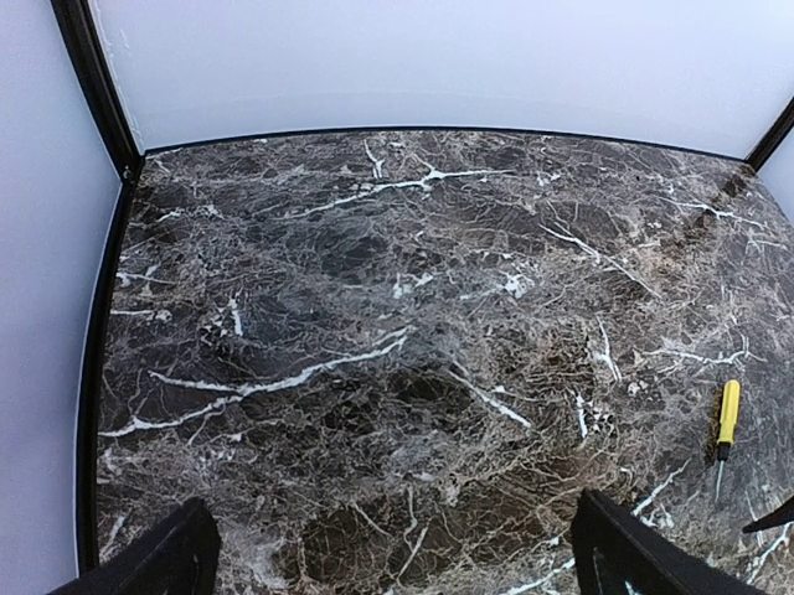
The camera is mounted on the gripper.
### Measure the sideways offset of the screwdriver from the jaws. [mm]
359 millimetres right

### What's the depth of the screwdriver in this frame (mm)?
About 339 millimetres

